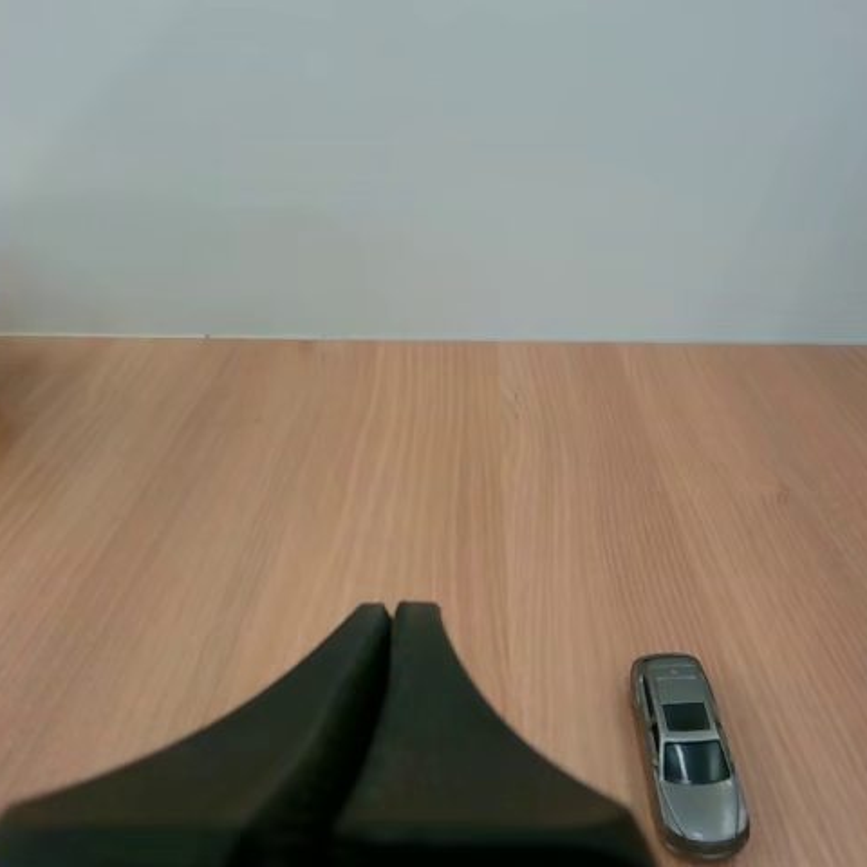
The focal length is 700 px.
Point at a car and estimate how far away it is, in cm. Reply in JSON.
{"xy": [689, 748], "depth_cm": 21.7}
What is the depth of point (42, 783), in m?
0.22
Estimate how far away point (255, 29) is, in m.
0.38
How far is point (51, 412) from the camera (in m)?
0.40
